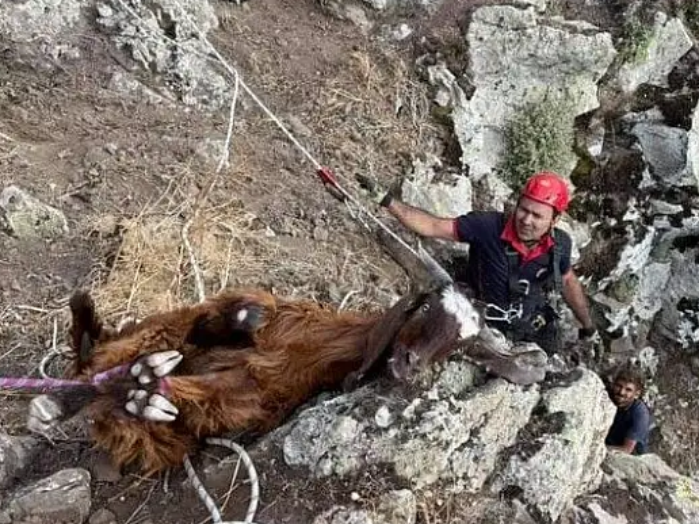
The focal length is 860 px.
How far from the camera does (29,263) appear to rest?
4.45 m

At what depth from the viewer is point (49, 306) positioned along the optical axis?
428 cm

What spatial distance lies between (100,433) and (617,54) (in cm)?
560

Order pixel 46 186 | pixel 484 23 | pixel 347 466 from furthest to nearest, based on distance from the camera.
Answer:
pixel 484 23
pixel 46 186
pixel 347 466

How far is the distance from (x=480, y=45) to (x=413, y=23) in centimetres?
58

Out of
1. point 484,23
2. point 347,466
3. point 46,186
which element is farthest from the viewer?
point 484,23

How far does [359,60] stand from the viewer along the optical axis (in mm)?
6671

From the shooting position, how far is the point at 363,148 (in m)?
6.37

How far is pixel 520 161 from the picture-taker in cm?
689

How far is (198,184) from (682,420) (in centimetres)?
518

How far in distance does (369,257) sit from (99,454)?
2.73 meters

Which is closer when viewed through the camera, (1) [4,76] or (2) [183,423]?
(2) [183,423]

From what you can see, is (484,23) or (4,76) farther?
(484,23)

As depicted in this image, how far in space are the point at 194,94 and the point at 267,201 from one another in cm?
96

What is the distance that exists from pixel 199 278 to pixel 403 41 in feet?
10.7

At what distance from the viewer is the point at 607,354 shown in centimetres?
771

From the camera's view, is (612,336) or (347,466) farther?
(612,336)

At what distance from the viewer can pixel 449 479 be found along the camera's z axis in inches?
119

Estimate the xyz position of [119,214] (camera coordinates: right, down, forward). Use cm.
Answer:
(-130, -27, 495)

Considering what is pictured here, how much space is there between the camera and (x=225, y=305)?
3.55 metres

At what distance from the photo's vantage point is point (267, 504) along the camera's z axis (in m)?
2.92

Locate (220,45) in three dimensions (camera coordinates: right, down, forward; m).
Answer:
(-0.96, -1.61, 6.44)

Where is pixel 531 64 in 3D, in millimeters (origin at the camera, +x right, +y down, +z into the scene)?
(1490, -1619, 6961)
